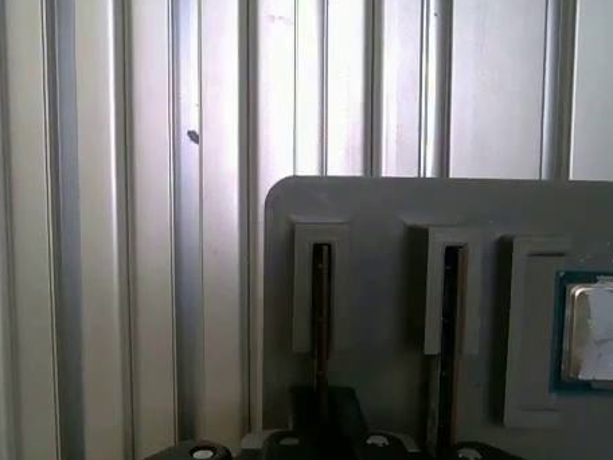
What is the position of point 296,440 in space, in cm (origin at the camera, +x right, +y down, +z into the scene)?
(-0.2, 4.8, 11.8)

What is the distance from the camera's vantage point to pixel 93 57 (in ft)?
0.555

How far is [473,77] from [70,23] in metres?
0.130

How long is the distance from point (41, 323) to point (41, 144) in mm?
59

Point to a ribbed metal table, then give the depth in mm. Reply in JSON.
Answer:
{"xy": [57, 198], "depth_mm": 170}

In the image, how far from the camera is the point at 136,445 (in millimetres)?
173

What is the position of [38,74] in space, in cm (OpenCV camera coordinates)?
(-8.6, -5.0, 16.9)

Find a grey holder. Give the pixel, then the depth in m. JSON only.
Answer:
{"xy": [393, 206], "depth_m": 0.163}

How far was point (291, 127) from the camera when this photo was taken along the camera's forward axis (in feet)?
0.565

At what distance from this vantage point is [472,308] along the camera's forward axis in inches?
5.82

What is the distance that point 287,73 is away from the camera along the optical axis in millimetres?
172

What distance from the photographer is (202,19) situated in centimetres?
17.0

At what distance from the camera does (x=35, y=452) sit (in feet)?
0.564

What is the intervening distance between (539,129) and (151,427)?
0.161 meters

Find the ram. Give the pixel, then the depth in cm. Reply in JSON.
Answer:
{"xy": [320, 312], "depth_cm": 15.5}

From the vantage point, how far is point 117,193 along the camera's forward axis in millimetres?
171

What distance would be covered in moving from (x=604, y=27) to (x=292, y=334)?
139 mm
